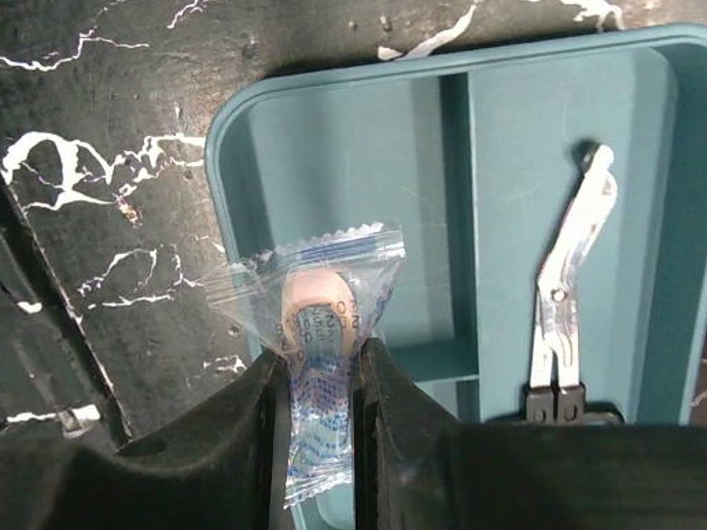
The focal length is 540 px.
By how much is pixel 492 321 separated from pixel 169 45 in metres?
0.149

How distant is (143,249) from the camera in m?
0.197

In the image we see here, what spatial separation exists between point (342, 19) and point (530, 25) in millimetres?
59

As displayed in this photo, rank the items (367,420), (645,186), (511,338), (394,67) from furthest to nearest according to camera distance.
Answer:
(511,338)
(645,186)
(394,67)
(367,420)

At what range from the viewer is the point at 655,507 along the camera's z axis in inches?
1.21

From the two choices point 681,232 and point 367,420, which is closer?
point 367,420

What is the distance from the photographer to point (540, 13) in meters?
0.169

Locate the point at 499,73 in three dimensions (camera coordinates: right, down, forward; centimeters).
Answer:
(4.7, -6.1, 17.4)

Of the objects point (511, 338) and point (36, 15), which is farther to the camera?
point (511, 338)

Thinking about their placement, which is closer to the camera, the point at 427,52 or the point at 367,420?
the point at 367,420

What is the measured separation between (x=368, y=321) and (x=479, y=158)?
8.1cm

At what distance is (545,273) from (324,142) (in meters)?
0.094

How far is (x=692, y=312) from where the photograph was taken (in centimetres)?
18.5

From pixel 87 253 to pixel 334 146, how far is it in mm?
99

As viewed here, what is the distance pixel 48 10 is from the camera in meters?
0.165

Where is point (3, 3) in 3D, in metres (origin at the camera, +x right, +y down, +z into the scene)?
(-0.106, -0.079, 0.164)

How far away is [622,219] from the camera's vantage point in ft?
0.640

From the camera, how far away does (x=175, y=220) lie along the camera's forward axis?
0.634 ft

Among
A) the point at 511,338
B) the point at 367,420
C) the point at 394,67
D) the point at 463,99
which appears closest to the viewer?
the point at 367,420

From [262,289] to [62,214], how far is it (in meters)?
0.101

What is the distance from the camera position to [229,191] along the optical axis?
0.164 metres

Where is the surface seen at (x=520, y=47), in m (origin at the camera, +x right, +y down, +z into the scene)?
(0.045, -0.059, 0.147)

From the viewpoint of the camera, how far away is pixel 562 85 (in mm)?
176
